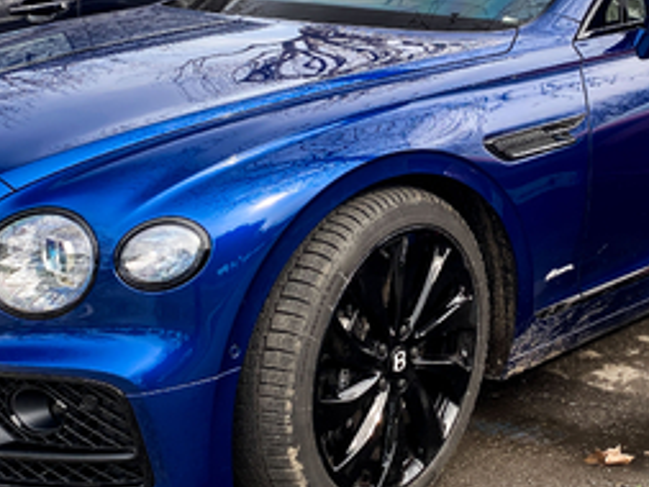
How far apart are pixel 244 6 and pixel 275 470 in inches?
68.0

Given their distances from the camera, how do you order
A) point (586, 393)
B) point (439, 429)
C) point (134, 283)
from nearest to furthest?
point (134, 283) → point (439, 429) → point (586, 393)

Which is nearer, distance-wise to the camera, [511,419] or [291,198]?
[291,198]

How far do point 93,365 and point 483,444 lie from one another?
131 cm

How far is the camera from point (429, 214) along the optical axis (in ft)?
9.34

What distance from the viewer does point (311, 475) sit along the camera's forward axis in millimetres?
2723

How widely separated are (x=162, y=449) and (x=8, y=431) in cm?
34

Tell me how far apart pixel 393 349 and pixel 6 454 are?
88 cm

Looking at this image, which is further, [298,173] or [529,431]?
[529,431]

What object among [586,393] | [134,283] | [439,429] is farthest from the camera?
[586,393]

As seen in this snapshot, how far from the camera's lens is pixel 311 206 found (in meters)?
2.65

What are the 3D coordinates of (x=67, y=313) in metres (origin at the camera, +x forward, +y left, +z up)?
(2.51, 0.52, -0.14)

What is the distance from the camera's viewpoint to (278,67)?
3074 mm

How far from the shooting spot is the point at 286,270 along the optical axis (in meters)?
2.62

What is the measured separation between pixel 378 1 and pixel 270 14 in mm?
352

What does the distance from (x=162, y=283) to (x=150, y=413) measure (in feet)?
0.89

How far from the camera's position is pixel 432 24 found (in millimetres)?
3387

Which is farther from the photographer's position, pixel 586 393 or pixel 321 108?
pixel 586 393

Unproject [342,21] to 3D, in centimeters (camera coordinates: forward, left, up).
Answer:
(353, -5, 65)

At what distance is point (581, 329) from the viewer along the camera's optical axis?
3.46 meters

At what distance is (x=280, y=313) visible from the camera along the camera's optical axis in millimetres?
2611

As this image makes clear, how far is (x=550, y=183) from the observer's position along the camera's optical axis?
3129 mm

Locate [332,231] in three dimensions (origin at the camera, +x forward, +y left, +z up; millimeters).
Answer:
(2684, -18, 27)
